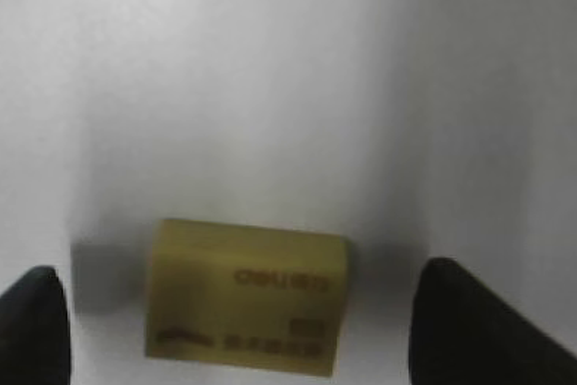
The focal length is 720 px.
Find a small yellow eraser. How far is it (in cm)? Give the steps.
Position in the image: (248, 296)
Opposite edges: (145, 285), (344, 308)
Apparent size = sqrt((344 - 145)^2 + (308 - 285)^2) = 200 px
Actual size ≈ 3.2 cm
Distance = focal length * actual size / apparent size = 720 * 3.2 / 200 = 11.5 cm
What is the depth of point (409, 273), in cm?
12.0
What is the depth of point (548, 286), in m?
0.119
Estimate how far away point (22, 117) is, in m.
0.113
